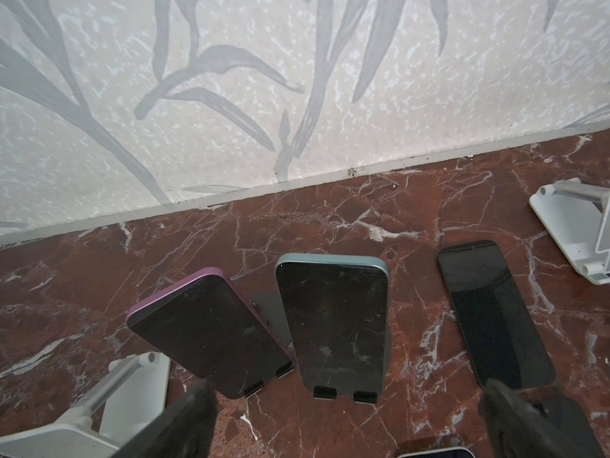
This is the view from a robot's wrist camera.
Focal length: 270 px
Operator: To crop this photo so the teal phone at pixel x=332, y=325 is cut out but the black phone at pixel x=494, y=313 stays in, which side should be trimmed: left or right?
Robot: left
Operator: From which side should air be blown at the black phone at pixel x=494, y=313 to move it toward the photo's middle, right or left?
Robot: right
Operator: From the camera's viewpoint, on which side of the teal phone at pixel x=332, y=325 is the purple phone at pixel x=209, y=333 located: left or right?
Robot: left
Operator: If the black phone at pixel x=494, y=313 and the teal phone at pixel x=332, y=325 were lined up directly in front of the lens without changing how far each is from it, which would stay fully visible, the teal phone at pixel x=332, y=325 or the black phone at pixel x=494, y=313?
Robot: the teal phone
